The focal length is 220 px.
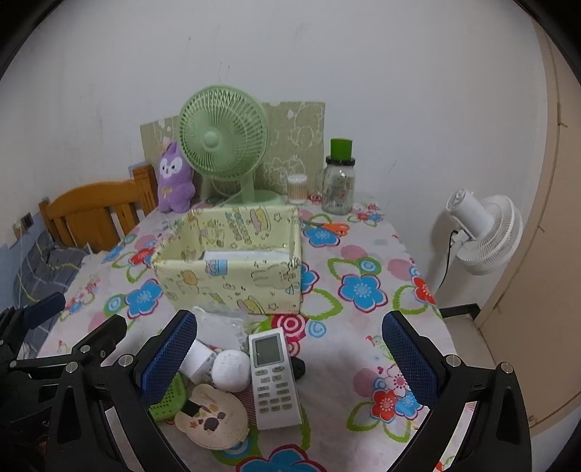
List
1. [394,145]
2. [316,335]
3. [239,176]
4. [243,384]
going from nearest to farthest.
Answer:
1. [243,384]
2. [316,335]
3. [239,176]
4. [394,145]

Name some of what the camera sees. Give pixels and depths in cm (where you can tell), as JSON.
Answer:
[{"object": "cream bear-shaped case", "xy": [212, 416], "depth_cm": 17.8}, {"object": "white floor fan", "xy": [483, 232]}, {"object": "white remote", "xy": [272, 378], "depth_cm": 20.7}, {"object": "small cotton-swab tub", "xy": [297, 189], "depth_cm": 59.1}, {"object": "pale yellow cartoon-print box", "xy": [232, 280], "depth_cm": 26.2}]

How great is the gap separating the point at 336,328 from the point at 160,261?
247 mm

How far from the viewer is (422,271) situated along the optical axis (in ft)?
2.76

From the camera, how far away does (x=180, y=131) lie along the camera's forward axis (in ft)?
1.34

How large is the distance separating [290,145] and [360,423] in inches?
25.57

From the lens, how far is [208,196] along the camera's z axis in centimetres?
69.1

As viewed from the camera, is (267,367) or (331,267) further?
(331,267)

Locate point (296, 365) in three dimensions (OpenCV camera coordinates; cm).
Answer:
(0.8, 13.7, 23.7)

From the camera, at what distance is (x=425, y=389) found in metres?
0.06

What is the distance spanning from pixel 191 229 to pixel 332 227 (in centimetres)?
30.7

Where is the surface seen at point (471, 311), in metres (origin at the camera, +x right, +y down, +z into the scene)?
(1.154, 0.396, 1.023)

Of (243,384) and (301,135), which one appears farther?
(301,135)

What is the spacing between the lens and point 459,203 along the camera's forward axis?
1.657ft

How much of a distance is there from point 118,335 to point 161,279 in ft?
0.51

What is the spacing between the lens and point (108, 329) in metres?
0.10

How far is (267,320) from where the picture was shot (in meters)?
0.30

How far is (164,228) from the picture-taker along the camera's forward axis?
0.53 meters
